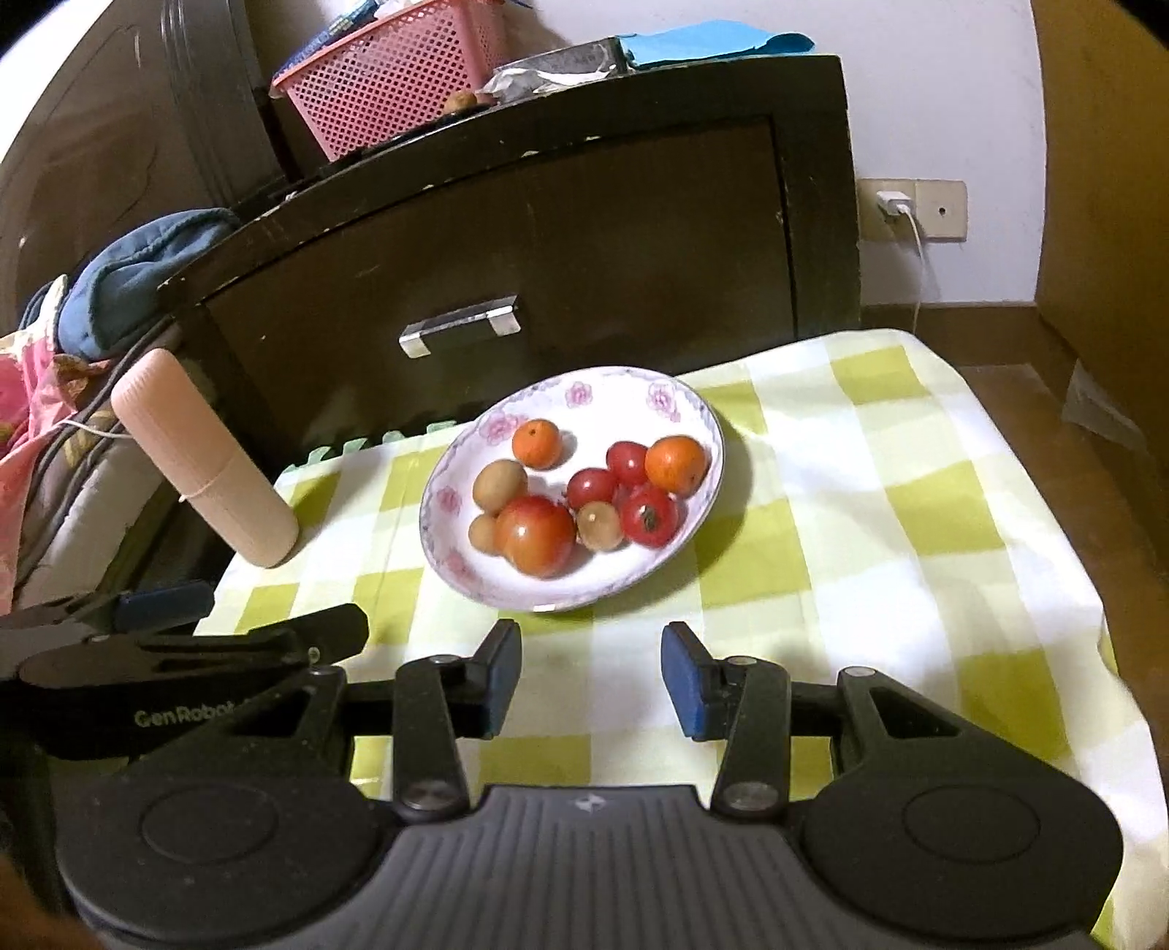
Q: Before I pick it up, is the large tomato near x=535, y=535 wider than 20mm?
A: Yes
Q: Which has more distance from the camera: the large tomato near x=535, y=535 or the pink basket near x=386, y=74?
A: The pink basket
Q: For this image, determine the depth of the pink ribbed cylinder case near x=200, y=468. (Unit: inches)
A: Approximately 12.1in
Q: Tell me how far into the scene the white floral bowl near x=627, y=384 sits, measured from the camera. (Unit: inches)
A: Approximately 14.1in
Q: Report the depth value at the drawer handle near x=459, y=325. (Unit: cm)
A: Approximately 35.5cm
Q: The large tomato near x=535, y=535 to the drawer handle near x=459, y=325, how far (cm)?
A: Approximately 17.0cm
